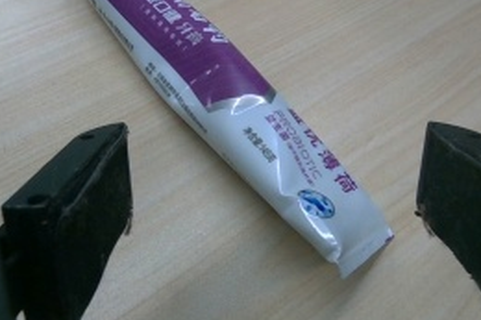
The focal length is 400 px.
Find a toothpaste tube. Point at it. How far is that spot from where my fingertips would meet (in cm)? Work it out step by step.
Where the fingertips would meet: at (278, 143), depth ≈ 11.4 cm
Toothpaste tube: at (222, 89), depth ≈ 15.3 cm
Forward = object depth − fingertip depth = 15.3 − 11.4 = 3.9 cm
Right of the fingertips ≈ -1.8 cm
Down from the fingertips ≈ -1.8 cm
Total distance = √(forward² + right² + down²) = √(3.9² + (-1.8)² + (-1.8)²) = 4.7 cm
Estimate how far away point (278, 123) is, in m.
0.144
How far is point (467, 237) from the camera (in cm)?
8.2
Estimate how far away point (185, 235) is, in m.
0.144
